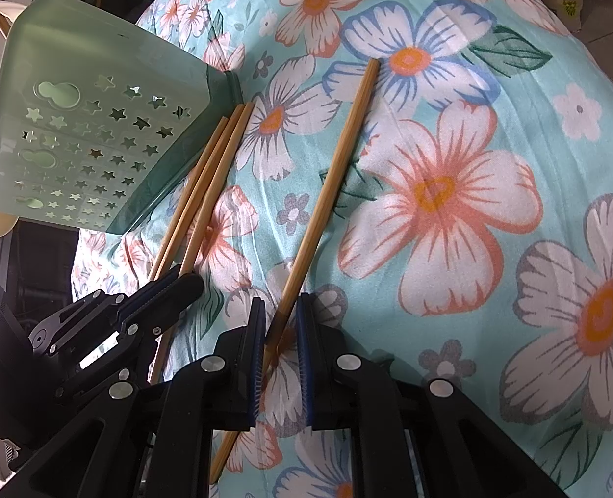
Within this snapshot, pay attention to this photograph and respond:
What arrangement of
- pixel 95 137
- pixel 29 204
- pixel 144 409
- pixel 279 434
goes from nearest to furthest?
pixel 144 409
pixel 279 434
pixel 95 137
pixel 29 204

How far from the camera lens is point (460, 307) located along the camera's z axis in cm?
8.2

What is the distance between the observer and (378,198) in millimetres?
103

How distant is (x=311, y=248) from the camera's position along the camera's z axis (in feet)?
0.382

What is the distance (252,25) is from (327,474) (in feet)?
0.809

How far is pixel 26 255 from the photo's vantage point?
956 millimetres

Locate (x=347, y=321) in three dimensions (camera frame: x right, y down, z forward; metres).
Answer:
(0.015, 0.026, 0.105)

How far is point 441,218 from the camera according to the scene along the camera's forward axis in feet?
0.291

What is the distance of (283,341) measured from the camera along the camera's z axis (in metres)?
0.123

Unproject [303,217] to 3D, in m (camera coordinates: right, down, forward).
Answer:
(-0.001, -0.013, 0.123)

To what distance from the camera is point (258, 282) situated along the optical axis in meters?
0.135

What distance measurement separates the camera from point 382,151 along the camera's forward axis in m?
0.102

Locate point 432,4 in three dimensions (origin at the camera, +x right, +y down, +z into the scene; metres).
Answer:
(0.054, -0.096, 0.083)

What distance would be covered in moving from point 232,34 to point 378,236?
0.597 feet

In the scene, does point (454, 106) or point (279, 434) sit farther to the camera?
point (279, 434)

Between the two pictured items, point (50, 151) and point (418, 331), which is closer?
point (418, 331)

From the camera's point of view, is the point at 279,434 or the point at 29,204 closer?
the point at 279,434

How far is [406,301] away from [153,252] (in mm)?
176

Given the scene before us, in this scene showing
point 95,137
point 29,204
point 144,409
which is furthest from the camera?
point 29,204

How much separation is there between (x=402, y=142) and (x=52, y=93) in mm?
167

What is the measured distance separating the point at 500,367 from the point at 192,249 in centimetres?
16.0

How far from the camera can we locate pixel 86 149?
0.143 m

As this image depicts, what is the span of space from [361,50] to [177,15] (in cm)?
25.8
